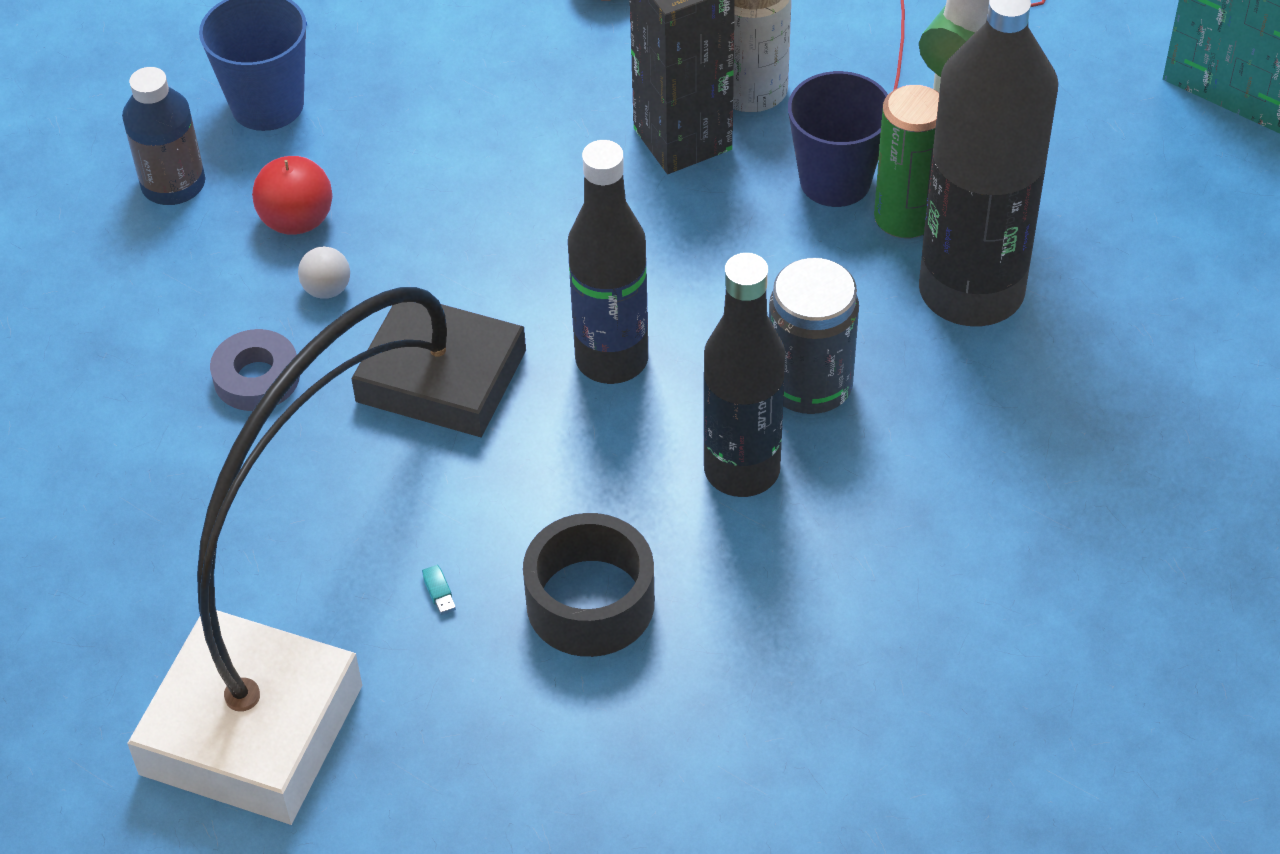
I want to know how far the cup at 836,135 is from the camera.
[a] 2.08 m
[b] 1.26 m
-> [a] 2.08 m
The bottle at 987,170: more than 1.3 m from the lens or not?
[a] Yes
[b] No
-> [a] Yes
Please compute the straight-line distance between the cup at 836,135 and the bottle at 987,170.
[a] 0.19 m
[b] 0.27 m
-> [b] 0.27 m
Is the spot at pixel 767,401 in excess of 1.1 m from the lens?
[a] No
[b] Yes
-> [b] Yes
From where this photo was taken, how far away is the spot at pixel 604,695?
[a] 1.76 m
[b] 2.48 m
-> [a] 1.76 m
What distance is the spot at pixel 525,13 from the camera at?
[a] 1.52 m
[b] 2.22 m
-> [b] 2.22 m
What's the depth of the spot at pixel 647,57 in this frame?
[a] 1.13 m
[b] 2.02 m
-> [b] 2.02 m
Find the real distance, not the image one, between the spot at pixel 647,57 and the spot at pixel 767,401.
[a] 0.38 m
[b] 0.19 m
-> [a] 0.38 m
